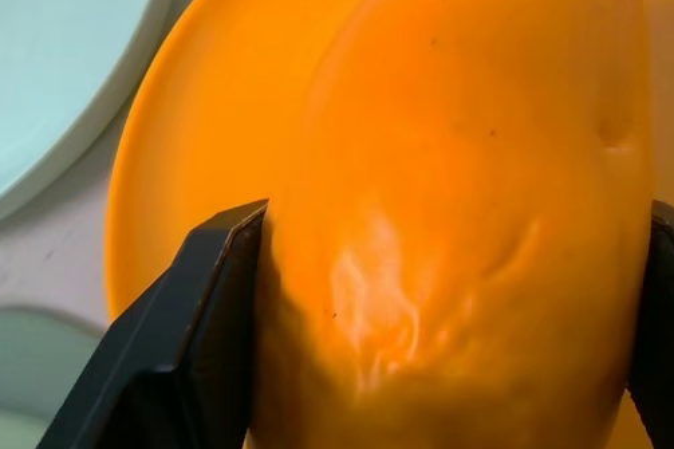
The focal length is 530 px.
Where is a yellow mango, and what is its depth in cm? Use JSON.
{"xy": [456, 241], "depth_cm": 6.1}
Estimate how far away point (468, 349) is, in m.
0.059
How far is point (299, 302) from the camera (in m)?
0.068
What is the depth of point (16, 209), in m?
0.164
